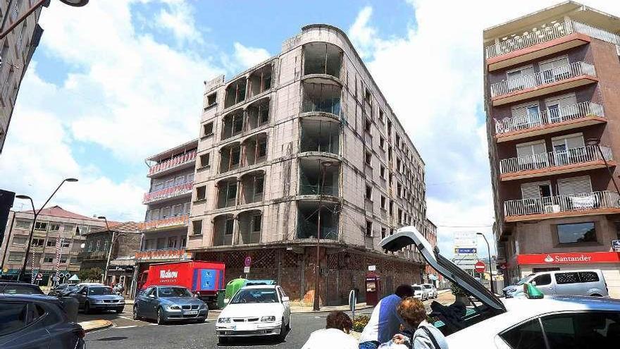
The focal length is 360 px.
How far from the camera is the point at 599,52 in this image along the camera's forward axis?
76.0 ft

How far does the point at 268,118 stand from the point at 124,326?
20754 millimetres

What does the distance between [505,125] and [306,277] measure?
17.5m

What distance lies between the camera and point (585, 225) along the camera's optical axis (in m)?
20.9

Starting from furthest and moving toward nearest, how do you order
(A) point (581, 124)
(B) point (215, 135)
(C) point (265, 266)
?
(B) point (215, 135) → (C) point (265, 266) → (A) point (581, 124)

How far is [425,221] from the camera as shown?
201 ft

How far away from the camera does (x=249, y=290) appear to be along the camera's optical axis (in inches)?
445

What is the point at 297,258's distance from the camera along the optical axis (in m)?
26.5

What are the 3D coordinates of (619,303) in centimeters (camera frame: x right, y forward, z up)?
(269, 312, -112)

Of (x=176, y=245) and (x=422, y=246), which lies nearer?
(x=422, y=246)

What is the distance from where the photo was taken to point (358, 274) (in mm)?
31000

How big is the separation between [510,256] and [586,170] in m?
10.2

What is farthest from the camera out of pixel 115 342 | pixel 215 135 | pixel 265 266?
pixel 215 135

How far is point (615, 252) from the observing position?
19453mm

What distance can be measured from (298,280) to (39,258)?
66.8 metres

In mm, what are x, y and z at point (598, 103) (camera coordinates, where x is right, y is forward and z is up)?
(17715, 22016, 4369)

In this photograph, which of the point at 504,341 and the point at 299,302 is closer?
the point at 504,341

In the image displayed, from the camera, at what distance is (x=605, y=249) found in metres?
20.0

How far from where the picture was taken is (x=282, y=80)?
3128cm

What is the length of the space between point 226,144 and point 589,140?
27.6 m

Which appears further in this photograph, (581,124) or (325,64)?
(325,64)

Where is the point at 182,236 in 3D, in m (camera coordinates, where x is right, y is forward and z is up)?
(-13.26, 37.38, -6.46)

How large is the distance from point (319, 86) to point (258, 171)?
8848mm
